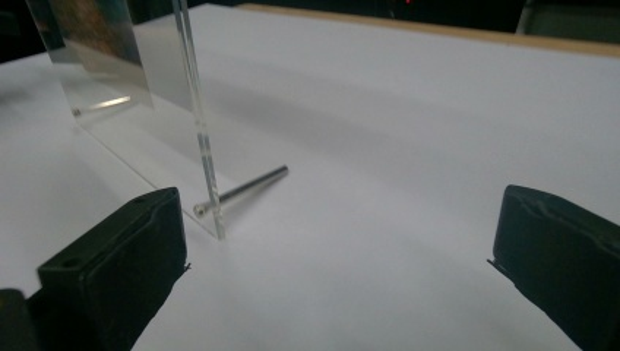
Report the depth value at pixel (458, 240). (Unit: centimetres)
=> 16.9 centimetres.
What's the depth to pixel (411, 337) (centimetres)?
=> 13.4 centimetres.
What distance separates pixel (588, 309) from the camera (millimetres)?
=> 63 millimetres.
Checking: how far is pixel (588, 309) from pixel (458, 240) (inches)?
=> 4.3 inches.
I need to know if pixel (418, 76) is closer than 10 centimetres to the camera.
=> No.
